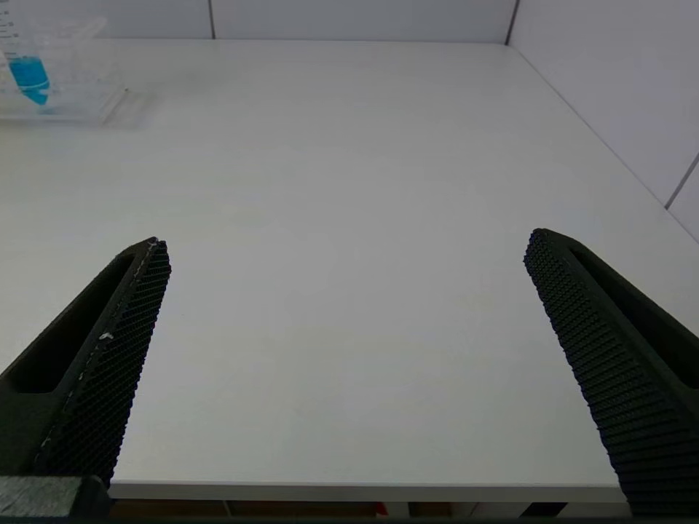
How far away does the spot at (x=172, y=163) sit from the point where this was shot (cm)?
43.4 centimeters
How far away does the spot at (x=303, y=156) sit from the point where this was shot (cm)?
45.3 centimeters
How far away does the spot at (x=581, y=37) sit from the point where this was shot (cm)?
53.6 centimeters
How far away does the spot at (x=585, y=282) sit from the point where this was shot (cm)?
10.2 centimeters
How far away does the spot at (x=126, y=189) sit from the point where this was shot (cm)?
39.7 centimeters
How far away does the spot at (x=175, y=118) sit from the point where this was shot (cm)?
50.1 centimeters
